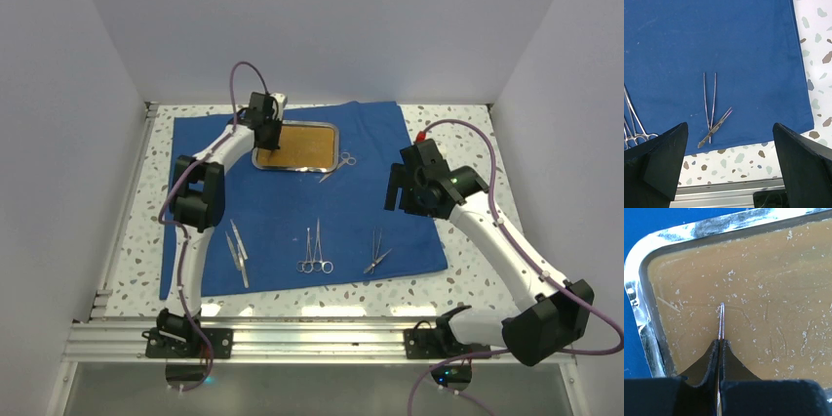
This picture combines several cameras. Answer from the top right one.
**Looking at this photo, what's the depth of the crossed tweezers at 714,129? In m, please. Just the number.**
0.322

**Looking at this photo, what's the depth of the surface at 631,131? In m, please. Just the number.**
0.346

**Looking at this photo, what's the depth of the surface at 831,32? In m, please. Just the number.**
0.274

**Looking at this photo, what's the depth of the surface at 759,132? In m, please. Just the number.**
0.314

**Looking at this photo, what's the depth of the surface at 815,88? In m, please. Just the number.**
0.302

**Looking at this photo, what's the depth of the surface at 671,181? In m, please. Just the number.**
0.110

